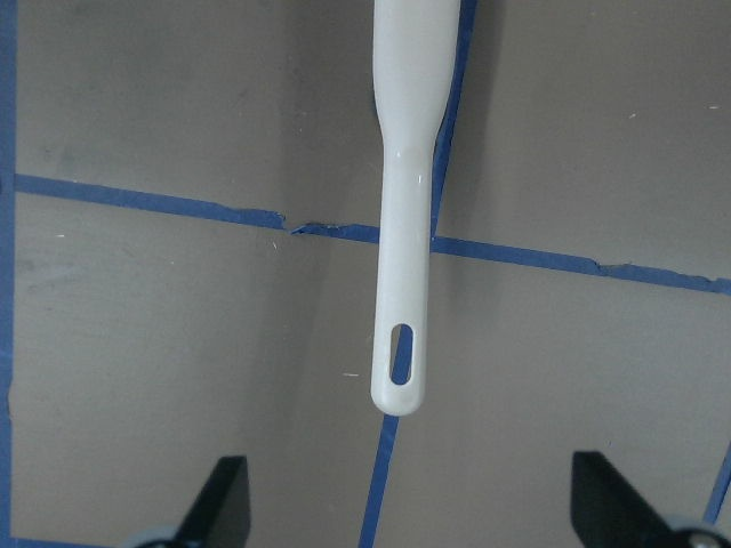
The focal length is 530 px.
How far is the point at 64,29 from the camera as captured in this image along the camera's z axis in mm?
275

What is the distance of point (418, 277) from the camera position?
0.792ft

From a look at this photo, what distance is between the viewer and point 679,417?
13.75 inches

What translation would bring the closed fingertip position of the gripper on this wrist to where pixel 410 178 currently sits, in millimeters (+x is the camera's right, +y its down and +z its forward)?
(7, -102, 83)

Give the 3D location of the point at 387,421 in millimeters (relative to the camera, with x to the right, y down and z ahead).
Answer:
(10, 98, 340)

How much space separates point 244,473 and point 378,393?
0.107m

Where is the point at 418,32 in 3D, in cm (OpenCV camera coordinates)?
(2.1, -10.7, 23.8)

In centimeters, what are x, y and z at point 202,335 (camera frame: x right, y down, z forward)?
(-10.3, 3.9, 32.0)

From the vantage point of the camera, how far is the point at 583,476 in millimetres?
137

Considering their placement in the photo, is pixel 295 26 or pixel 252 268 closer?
pixel 295 26

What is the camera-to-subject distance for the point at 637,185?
0.311 metres

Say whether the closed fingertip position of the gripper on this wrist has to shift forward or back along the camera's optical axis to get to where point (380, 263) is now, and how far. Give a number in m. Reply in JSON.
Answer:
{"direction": "forward", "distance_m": 0.086}

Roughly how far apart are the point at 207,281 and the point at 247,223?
0.141ft

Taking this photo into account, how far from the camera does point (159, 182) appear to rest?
297 millimetres

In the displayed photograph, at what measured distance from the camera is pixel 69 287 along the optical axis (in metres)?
0.309

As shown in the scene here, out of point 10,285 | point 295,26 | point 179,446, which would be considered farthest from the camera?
point 179,446

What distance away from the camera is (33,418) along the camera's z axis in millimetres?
327

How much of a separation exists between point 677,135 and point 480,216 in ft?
0.402

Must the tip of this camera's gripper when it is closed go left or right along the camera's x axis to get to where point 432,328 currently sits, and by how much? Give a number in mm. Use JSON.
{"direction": "right", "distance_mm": 26}

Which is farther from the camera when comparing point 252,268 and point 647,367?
point 647,367

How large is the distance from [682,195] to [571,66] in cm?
10.3

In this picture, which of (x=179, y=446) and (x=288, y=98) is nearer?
(x=288, y=98)

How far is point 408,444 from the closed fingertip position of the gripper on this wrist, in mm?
193

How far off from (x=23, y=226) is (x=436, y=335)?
0.249m

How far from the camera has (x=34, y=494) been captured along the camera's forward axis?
1.116ft

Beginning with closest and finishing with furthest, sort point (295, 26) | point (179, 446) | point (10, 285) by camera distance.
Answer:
point (295, 26) → point (10, 285) → point (179, 446)

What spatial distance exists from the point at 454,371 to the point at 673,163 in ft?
0.588
